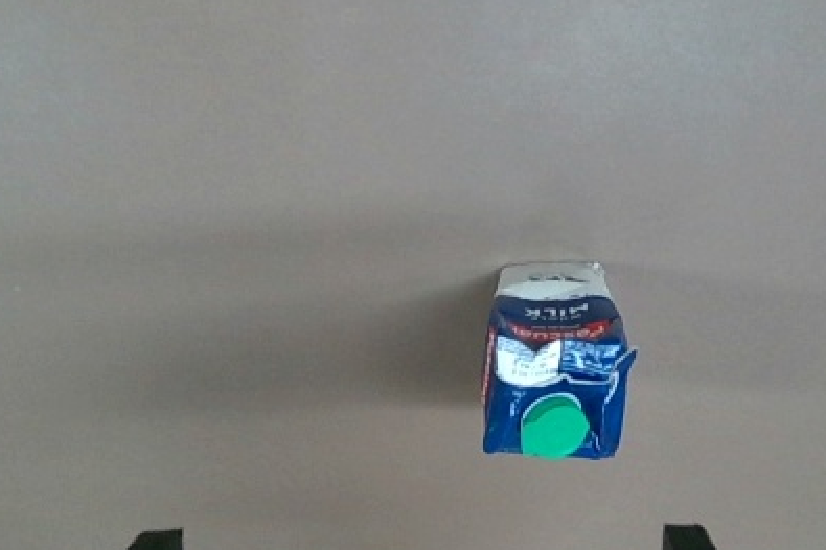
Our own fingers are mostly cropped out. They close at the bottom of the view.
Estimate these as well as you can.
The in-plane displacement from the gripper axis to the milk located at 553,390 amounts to 0.050 m right and 0.038 m down.
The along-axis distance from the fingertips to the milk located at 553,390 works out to 0.230 m.
